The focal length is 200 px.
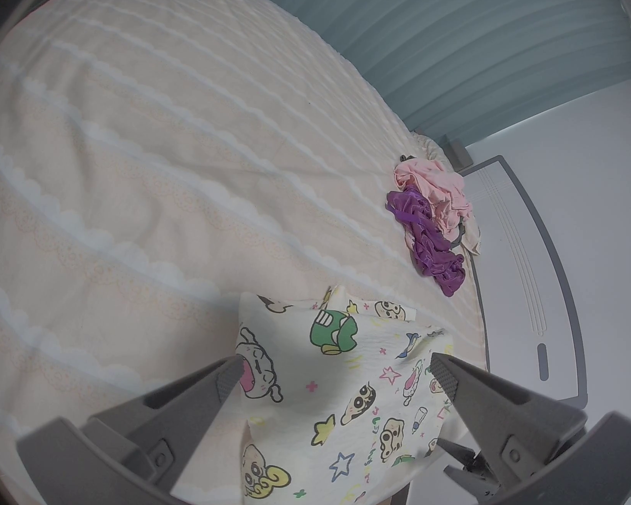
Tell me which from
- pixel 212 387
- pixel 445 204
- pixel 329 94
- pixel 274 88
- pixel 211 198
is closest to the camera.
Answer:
pixel 212 387

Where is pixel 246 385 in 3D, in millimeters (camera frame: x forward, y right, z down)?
(114, -47, 87)

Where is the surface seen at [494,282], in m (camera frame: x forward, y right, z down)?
(0.732, 0.864, 0.139)

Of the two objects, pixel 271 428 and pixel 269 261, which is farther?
pixel 269 261

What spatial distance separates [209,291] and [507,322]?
1.071 m

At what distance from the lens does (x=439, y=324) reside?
1.275ft

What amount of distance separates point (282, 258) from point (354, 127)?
1.315ft

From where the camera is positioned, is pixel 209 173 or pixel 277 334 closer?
pixel 277 334

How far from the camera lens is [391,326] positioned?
20.1cm

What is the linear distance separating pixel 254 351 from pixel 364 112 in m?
0.679

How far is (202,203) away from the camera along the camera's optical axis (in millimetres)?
154

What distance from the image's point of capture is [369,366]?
5.89 inches

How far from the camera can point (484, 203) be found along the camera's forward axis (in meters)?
0.932

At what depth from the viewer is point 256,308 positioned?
0.466 ft

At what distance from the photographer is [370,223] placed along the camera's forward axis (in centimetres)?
31.9

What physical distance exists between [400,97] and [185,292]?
1583mm

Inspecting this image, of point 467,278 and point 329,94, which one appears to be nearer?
point 329,94

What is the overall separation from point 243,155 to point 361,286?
209mm

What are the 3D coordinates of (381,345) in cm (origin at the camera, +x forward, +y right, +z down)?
(17.2, 6.2, 8.9)

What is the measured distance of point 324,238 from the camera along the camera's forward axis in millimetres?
236

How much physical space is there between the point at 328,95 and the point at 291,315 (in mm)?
502

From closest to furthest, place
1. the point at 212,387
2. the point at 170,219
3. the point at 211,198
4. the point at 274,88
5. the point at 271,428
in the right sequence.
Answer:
the point at 212,387, the point at 271,428, the point at 170,219, the point at 211,198, the point at 274,88

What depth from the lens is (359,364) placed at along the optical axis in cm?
14.5
